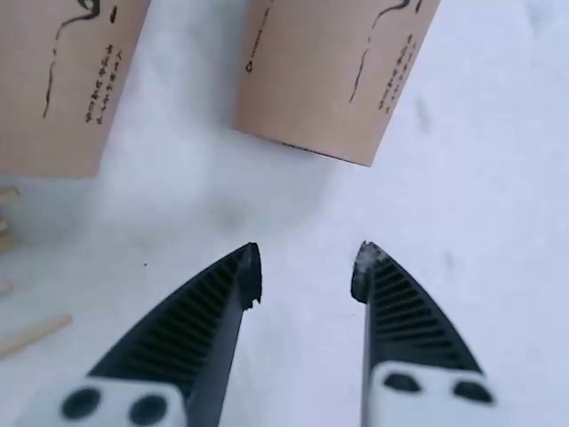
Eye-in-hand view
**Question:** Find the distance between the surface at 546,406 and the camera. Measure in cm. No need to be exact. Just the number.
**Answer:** 21

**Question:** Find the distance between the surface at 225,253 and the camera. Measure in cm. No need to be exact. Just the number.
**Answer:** 18

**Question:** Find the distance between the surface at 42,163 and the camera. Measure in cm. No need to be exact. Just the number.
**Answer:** 12

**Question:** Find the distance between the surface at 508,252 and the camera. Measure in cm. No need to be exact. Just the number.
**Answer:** 20

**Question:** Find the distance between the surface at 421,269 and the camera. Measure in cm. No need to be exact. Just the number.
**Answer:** 19

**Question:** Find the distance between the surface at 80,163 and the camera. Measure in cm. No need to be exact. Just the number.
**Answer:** 13

